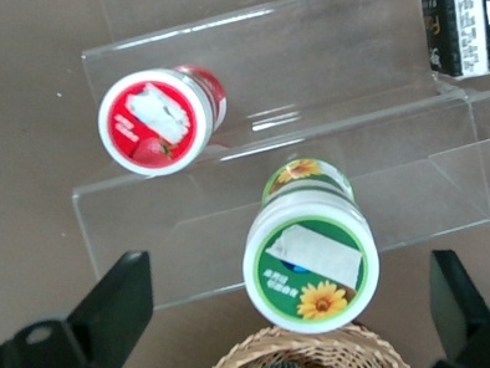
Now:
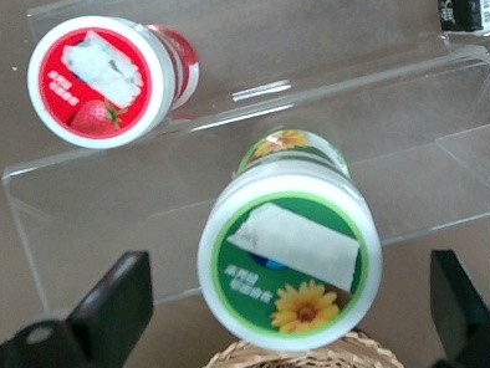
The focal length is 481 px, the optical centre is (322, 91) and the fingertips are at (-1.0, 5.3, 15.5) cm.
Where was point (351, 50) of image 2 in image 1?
[354, 86]
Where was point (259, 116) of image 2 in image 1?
[280, 147]
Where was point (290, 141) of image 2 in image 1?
[306, 169]
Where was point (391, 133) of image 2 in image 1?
[387, 161]
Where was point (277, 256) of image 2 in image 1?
[302, 263]
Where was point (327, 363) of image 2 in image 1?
[333, 353]
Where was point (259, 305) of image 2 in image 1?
[288, 299]
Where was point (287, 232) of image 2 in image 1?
[309, 245]
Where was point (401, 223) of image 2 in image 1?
[395, 233]
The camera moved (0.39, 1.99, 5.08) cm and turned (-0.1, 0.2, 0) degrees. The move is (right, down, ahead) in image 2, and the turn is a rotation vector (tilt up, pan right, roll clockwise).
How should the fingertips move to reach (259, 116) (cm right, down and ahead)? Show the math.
In image 1: (280, 147)
Lens distortion: small
Without the rotation = (280, 147) rotated by (0.1, -0.2, 0) degrees = (278, 146)
Shift in y = 146 - 116 = 30 px
Pixels from centre = 146 - 91 = 55 px
Depth = (focal length * move down - pixels from centre * move ahead) / shift = (481 * 1.99 - 55 * 5.08) / 30 = (957.19 - 279.4) / 30 = 677.79 / 30 = 22.6 cm
Right of the camera = (x - centre x) * depth / focal length = (259 - 322) * 22.6 / 481 = -3.0 cm
Down from the camera = (y - centre y) * depth / focal length = (116 - 91) * 22.6 / 481 = 1.2 cm
From the fingertips = (right, down, depth) - fingertips = (-3.0, 1.2, 22.6) - (-1.0, 5.3, 15.5) = (-2.0, -4.1, 7.1) cm
Is that point where the fingertips would close? no
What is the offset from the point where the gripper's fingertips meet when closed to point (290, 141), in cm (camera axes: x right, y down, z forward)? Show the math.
In image 1: (306, 169)
Lens distortion: small
Without the rotation = (306, 169) rotated by (0.1, -0.2, 0) degrees = (304, 168)
Shift in y = 168 - 141 = 27 px
Pixels from centre = 168 - 91 = 77 px
Depth = (focal length * move down - pixels from centre * move ahead) / shift = (481 * 1.99 - 77 * 5.08) / 27 = (957.19 - 391.16) / 27 = 566.03 / 27 = 21.0 cm
Right of the camera = (x - centre x) * depth / focal length = (290 - 322) * 21.0 / 481 = -1.4 cm
Down from the camera = (y - centre y) * depth / focal length = (141 - 91) * 21.0 / 481 = 2.2 cm
From the fingertips = (right, down, depth) - fingertips = (-1.4, 2.2, 21.0) - (-1.0, 5.3, 15.5) = (-0.4, -3.1, 5.5) cm
Is that point where the fingertips would close? no
